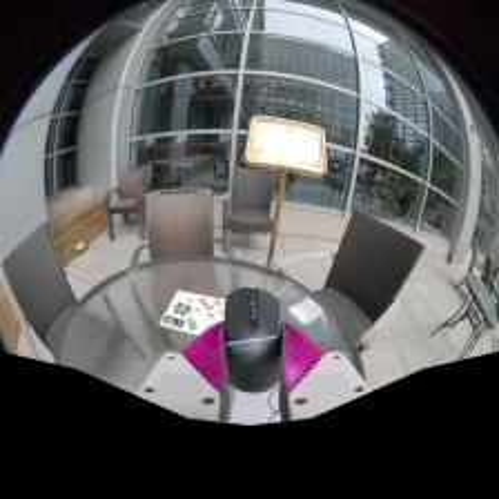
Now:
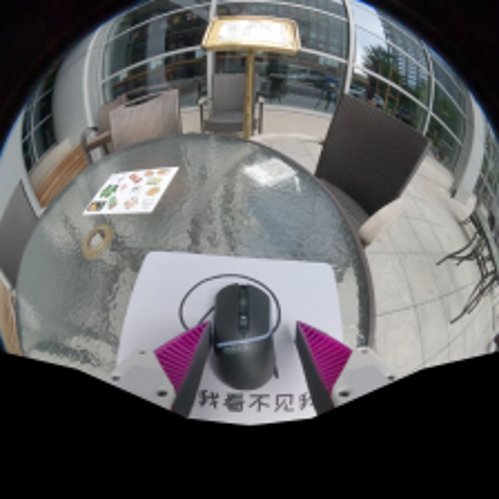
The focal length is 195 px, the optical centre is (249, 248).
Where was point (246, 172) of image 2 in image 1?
[291, 313]
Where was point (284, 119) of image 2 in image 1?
[295, 216]
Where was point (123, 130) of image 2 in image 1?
[158, 218]
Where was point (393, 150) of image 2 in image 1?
[392, 262]
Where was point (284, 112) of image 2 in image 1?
[295, 210]
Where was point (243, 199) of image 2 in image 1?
hidden
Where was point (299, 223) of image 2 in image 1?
[327, 351]
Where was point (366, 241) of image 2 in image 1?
[364, 347]
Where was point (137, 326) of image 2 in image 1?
[241, 413]
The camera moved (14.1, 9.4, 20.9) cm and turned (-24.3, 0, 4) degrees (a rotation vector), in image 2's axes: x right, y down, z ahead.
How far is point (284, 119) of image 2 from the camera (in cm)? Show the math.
Match in image 1: (295, 216)
Lens distortion: too large to triangulate
Depth ≈ 213.9 cm
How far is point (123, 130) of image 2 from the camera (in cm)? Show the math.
Match in image 1: (158, 218)
Lens distortion: too large to triangulate
Depth ≈ 86.1 cm
